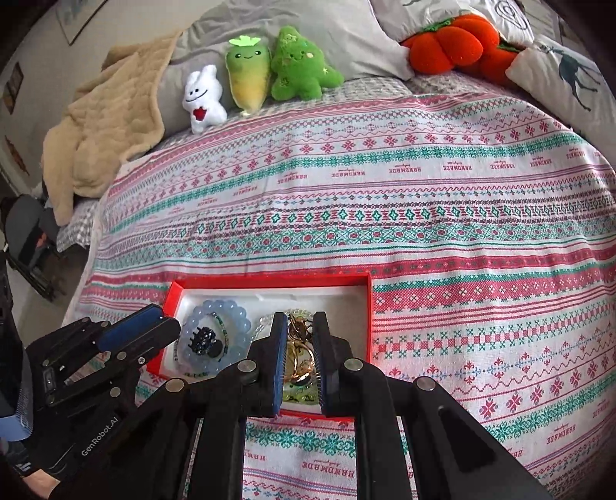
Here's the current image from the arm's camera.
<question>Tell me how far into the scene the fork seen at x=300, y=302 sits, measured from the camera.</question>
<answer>I can't see the fork here.</answer>
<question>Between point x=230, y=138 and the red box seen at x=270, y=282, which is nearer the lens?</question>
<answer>That's the red box seen at x=270, y=282.</answer>
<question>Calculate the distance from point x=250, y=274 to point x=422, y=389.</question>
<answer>Somewhere around 0.200 m.</answer>
